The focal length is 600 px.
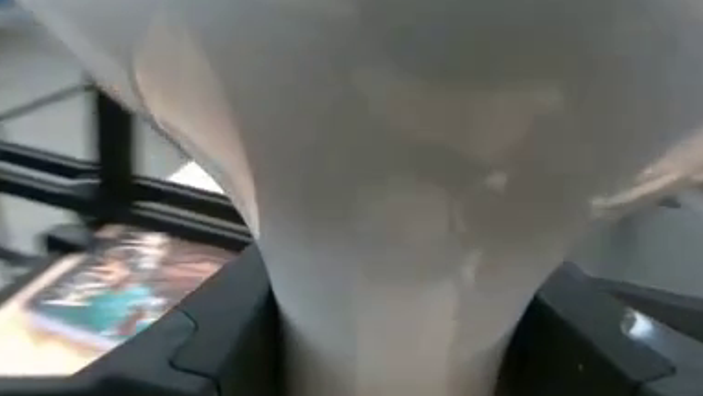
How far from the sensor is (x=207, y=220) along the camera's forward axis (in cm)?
57.6

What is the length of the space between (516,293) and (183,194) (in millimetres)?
567

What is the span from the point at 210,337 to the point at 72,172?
62.1 centimetres

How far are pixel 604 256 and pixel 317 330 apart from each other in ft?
0.47

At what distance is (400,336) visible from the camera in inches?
2.90

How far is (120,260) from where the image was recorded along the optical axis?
51.4cm

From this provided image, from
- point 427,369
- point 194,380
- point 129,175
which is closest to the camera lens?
point 194,380

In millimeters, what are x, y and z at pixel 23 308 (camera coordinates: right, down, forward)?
(-249, 83, 449)

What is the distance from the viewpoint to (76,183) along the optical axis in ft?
1.95

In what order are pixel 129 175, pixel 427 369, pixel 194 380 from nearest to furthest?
pixel 194 380, pixel 427 369, pixel 129 175

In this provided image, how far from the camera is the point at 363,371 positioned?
0.259 ft

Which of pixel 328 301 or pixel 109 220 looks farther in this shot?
pixel 109 220

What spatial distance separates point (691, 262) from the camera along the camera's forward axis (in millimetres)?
197

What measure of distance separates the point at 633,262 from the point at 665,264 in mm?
11

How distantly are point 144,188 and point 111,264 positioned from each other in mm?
114

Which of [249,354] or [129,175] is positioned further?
[129,175]

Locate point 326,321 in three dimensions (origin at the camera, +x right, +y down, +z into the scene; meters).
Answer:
(-0.003, 0.015, 0.075)

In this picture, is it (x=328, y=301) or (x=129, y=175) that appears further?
(x=129, y=175)

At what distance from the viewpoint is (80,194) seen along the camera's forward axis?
577 mm

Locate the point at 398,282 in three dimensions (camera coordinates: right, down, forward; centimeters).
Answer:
(0.5, 0.9, 6.7)

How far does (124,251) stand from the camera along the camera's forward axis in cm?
52.6

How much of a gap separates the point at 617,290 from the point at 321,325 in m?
0.14

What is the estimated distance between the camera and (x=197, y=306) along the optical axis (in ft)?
0.24
